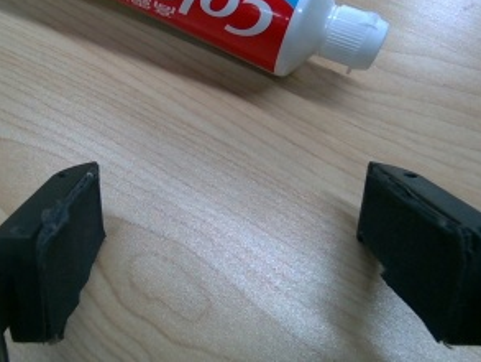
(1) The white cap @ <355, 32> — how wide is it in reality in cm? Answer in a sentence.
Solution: The white cap @ <355, 32> is approximately 1.8cm in width.
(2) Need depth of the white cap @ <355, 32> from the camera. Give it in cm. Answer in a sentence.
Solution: The white cap @ <355, 32> sits 11.0cm from the camera.
